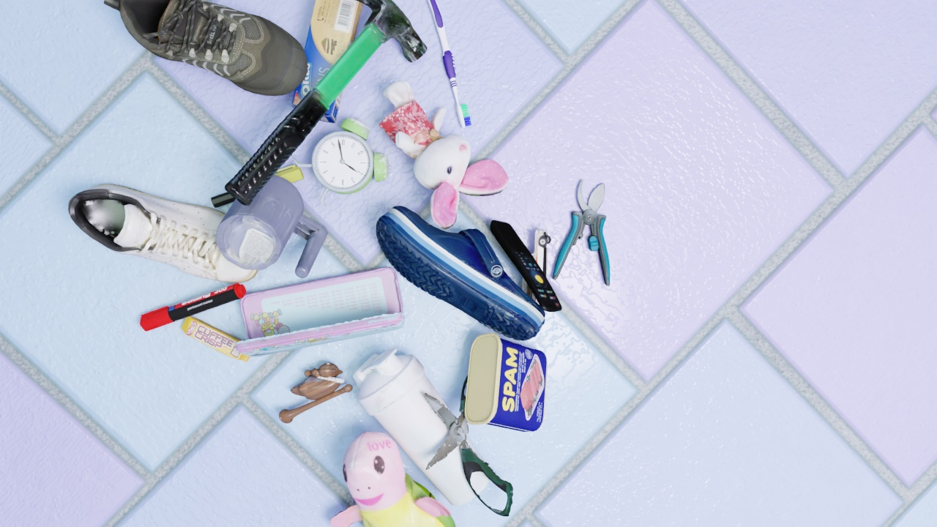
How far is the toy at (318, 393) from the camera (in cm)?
89.7
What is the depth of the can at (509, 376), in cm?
87.7
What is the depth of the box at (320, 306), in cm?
86.8
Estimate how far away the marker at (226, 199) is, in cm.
89.1
